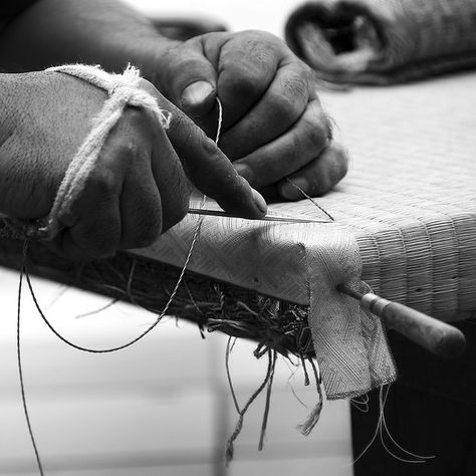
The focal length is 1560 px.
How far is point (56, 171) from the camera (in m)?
0.833
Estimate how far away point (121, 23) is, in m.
1.191
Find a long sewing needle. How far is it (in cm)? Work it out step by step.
Position in the image: (262, 218)
Opposite edges: (189, 211), (329, 222)
Size in the image = √((329 − 189)² + (222 − 211)²) = 140 px
Physical size ≈ 8.5 cm
Depth = focal length × physical size ÷ size in the image = 1560 × 8.5 ÷ 140 = 94.7 cm
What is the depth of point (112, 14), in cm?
122.0
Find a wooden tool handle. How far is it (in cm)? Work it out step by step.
Position in the image: (418, 326)
Opposite edges: (362, 297), (463, 350)
Size in the image = √((463 − 362)² + (350 − 297)²) = 114 px
Physical size ≈ 5.8 cm
Depth = focal length × physical size ÷ size in the image = 1560 × 5.8 ÷ 114 = 79.4 cm
